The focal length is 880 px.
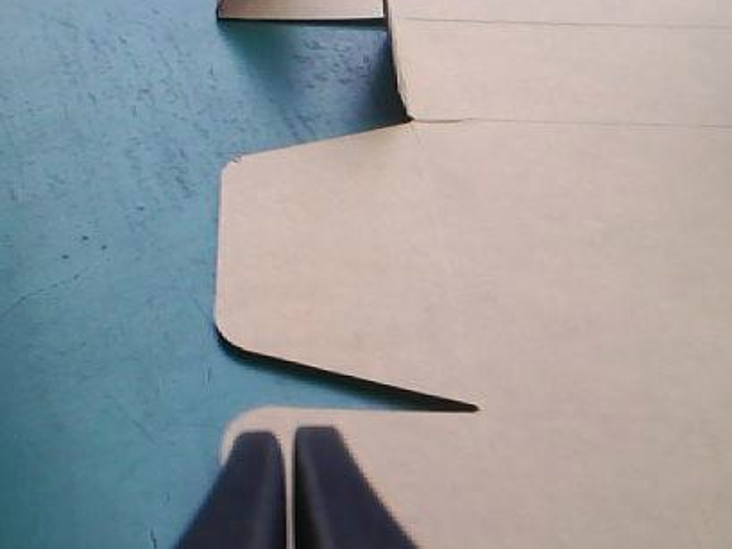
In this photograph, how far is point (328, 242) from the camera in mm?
393

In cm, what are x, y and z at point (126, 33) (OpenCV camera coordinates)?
(-13.8, -14.0, 49.9)

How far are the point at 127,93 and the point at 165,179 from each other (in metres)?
0.075

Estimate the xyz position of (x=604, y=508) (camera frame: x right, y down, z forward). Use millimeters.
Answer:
(81, 80, 315)

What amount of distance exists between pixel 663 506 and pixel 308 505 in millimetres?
254

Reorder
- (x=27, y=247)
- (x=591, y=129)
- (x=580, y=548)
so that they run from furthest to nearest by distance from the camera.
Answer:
(x=591, y=129), (x=27, y=247), (x=580, y=548)

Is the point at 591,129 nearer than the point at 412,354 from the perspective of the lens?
No

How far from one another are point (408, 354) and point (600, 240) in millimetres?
115

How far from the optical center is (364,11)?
535 mm

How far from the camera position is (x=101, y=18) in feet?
1.666

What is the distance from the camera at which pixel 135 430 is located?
317 millimetres

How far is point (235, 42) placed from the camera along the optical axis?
1.647 feet

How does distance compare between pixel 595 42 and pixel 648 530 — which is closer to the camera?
pixel 648 530

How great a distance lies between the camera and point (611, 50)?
0.524 meters

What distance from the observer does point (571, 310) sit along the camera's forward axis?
0.379 meters

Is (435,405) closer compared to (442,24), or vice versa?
(435,405)

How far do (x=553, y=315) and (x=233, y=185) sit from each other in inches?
6.16

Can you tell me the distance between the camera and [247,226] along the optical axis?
1.299ft

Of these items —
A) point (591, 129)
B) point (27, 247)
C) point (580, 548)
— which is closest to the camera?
point (580, 548)

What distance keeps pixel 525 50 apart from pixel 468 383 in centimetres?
24.6

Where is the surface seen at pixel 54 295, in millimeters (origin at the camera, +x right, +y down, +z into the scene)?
(-129, 9, 357)

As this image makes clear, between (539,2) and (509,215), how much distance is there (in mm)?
203

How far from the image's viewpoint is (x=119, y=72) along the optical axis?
1.548ft
